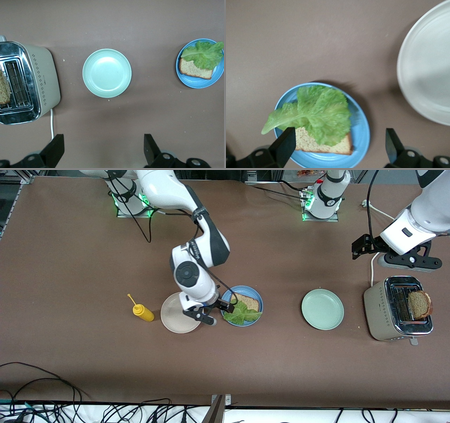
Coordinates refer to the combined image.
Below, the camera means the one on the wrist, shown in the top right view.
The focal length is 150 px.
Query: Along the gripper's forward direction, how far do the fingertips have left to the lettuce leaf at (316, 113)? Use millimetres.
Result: roughly 109 millimetres
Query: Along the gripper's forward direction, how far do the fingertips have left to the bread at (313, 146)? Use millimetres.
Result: roughly 141 millimetres
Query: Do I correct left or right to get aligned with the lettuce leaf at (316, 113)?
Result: left
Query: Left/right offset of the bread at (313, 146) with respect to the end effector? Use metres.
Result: 0.067 metres to the left
